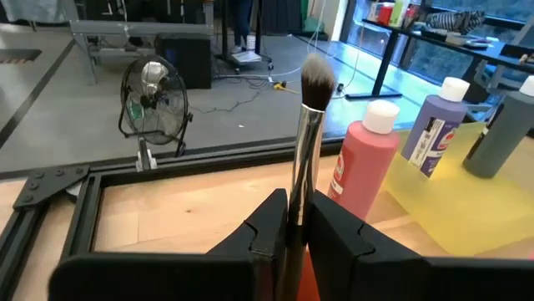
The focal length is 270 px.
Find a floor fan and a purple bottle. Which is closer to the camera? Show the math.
Floor fan: at (154, 104), depth ≈ 168.7 cm
Purple bottle: at (444, 109), depth ≈ 32.6 cm
Compare the depths: 32.6 < 168.7
Answer: purple bottle
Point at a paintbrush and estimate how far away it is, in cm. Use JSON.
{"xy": [318, 79], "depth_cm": 7.3}
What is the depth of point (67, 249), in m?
0.250
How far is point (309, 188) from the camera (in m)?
0.086
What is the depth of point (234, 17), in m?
3.227
